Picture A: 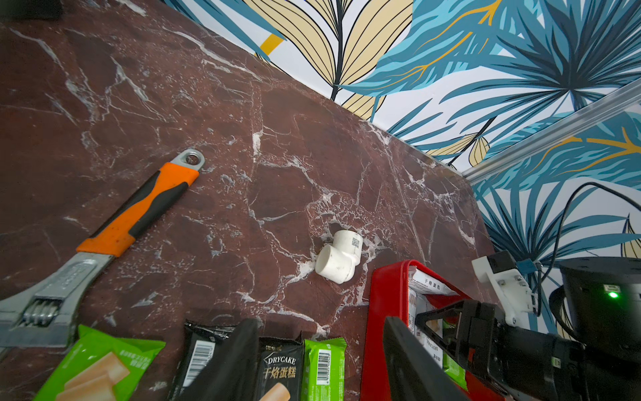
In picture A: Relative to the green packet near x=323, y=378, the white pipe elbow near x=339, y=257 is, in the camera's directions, 2 centimetres right, 10 centimetres up and 4 centimetres forward.
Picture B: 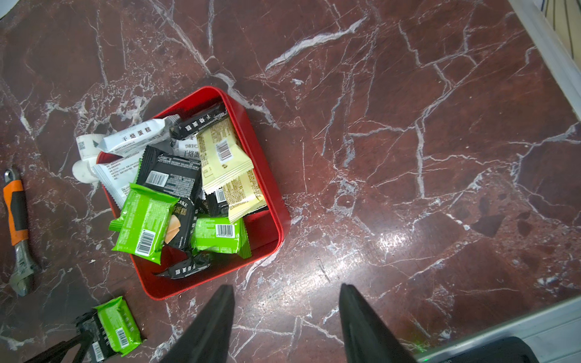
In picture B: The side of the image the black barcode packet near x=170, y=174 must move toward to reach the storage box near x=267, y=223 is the right.
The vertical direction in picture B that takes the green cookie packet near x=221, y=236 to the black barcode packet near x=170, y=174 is up.
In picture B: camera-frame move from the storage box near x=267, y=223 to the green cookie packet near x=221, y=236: 5 centimetres left, 1 centimetre down and 2 centimetres back
